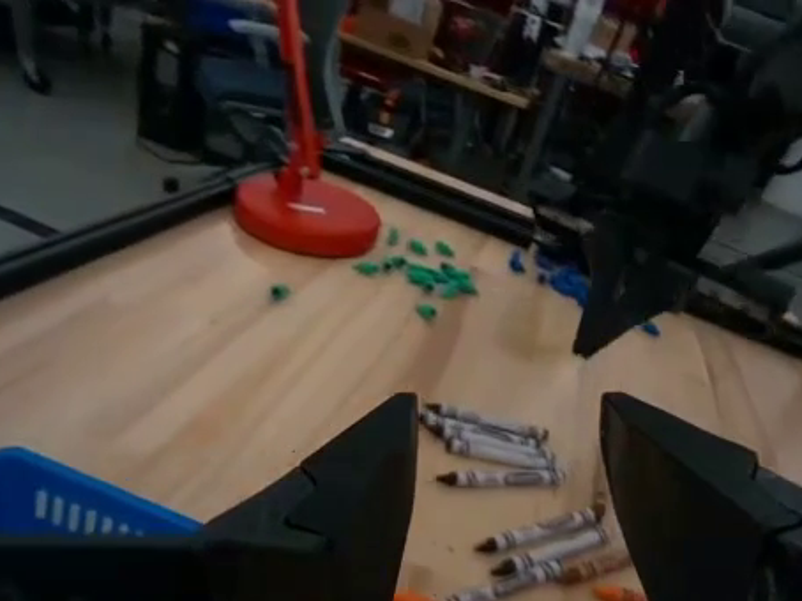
The grey crayon at (474, 598): which way does the blue basket at (15, 494) have to move to get there, right or left?
Right.
Would the fingertips end up beyond the grey crayon at (474, 598) if the gripper moved forward exactly 100 millimeters?
No.
In image coordinates, must the grey crayon at (474, 598) move up or down to reach the blue basket at (15, 494)?
Up.
